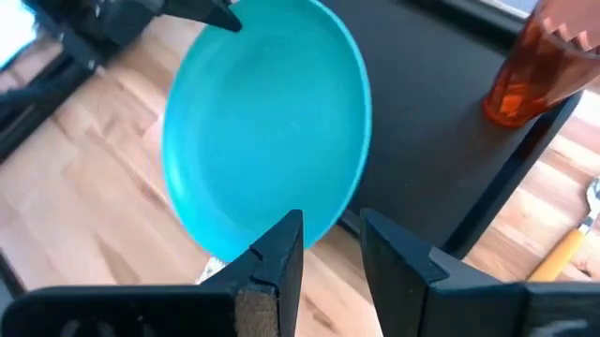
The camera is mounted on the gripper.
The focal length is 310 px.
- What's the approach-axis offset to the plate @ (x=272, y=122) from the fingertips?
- It's 21.7 cm.
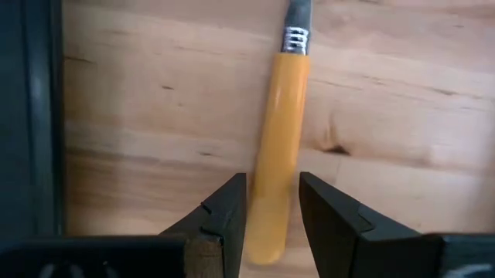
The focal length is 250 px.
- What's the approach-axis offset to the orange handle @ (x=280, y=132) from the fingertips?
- It's 0.6 cm.
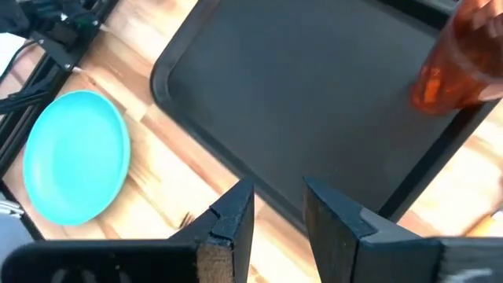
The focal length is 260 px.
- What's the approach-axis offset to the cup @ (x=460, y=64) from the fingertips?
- It's 11.2 cm.
